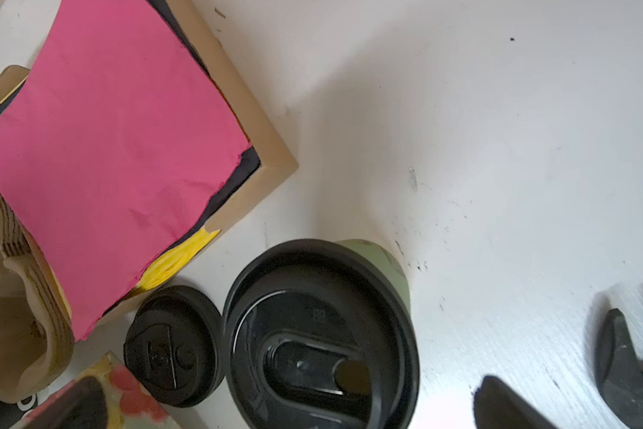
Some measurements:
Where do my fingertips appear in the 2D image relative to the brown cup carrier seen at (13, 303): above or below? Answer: below
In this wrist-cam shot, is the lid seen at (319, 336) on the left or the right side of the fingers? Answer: right
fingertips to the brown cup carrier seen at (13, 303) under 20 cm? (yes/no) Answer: no
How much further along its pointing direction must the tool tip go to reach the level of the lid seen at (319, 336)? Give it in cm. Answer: around 4 cm
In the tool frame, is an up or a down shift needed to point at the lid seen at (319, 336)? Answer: down
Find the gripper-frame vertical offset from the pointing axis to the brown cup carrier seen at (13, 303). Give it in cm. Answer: down: 16 cm
